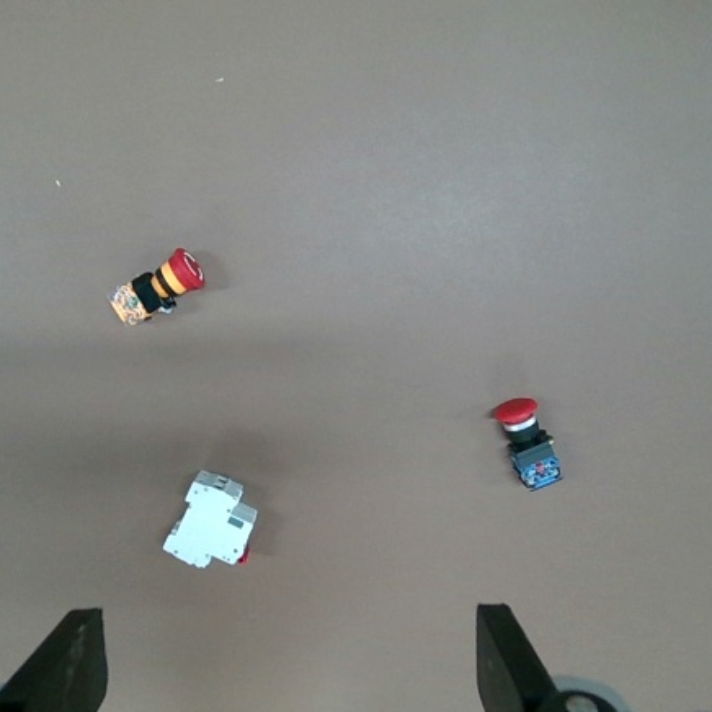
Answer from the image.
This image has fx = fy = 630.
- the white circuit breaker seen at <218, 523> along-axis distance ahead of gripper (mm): 397
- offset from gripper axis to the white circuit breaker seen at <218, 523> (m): left by 0.088 / down by 0.109
